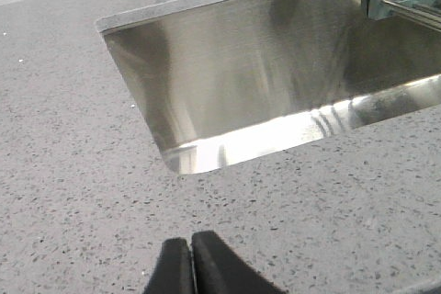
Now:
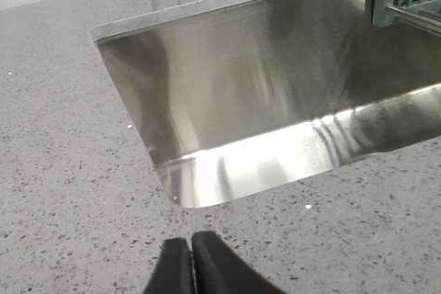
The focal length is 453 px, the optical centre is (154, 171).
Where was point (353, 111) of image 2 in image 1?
[350, 102]
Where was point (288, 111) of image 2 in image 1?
[287, 101]
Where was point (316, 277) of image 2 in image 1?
[294, 228]
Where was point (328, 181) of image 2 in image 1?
[311, 150]
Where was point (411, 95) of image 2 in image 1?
[407, 86]
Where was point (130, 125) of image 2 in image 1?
[132, 105]
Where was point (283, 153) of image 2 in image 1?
[281, 142]
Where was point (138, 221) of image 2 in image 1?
[138, 186]
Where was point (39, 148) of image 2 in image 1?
[49, 125]
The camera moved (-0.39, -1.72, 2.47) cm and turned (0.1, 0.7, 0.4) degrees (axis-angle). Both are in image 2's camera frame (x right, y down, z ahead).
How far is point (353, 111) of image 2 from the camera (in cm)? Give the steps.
Same point in image 1: (350, 102)
Lens distortion: small
Corrected for the turn = (350, 102) rotated by (-0.1, -0.7, -0.4) degrees = (343, 102)
Parallax in x = 343 - 353 = -10 px
Pixels from centre = 343 - 154 = 189 px
Depth = (focal length · move right - pixels from centre · move ahead) / parallax = (453 · (-0.39) - 189 · 2.47) / (-10) = (-176.67 - 466.83) / (-10) = -643.5 / (-10) = 64.3 cm
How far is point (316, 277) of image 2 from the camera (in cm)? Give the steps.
Same point in image 1: (294, 228)
Lens distortion: small
Corrected for the turn = (294, 228) rotated by (-0.1, -0.7, -0.4) degrees = (288, 228)
Parallax in y = 228 - 277 = -49 px
Pixels from centre = 228 - 171 = 57 px
Depth = (focal length · move down - pixels from centre · move ahead) / parallax = (453 · (-1.72) - 57 · 2.47) / (-49) = (-779.16 - 140.79) / (-49) = -919.95 / (-49) = 18.8 cm
